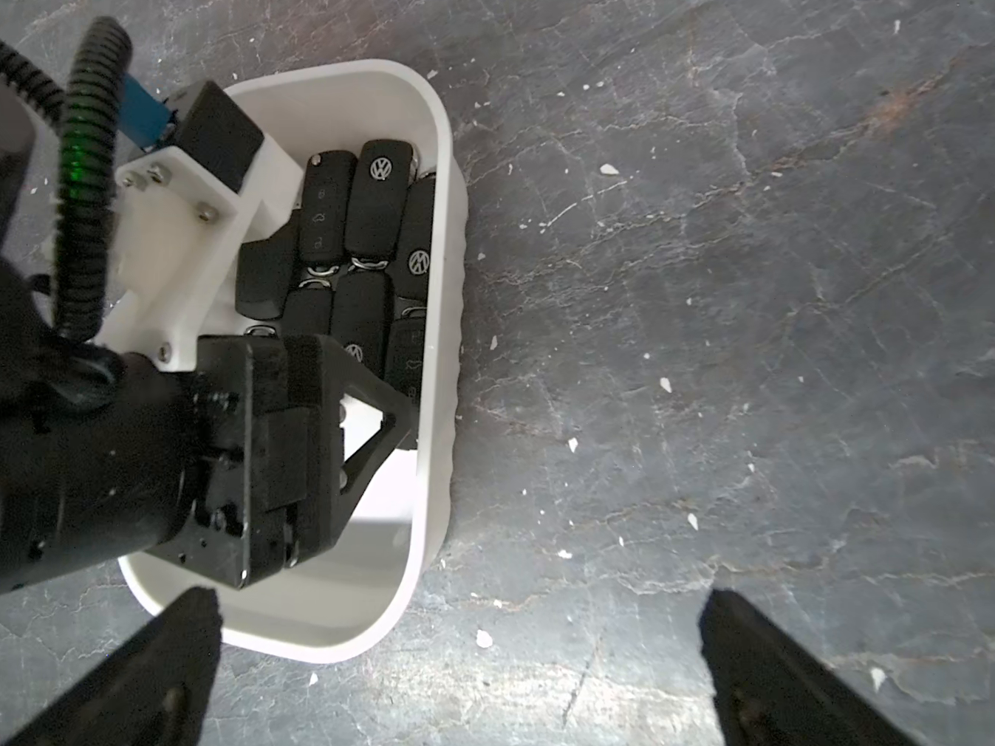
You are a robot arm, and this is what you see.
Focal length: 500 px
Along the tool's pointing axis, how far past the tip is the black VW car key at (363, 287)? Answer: 18.6 centimeters
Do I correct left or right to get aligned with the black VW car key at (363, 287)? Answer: left
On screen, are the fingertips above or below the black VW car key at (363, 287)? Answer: below
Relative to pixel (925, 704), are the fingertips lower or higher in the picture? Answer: higher
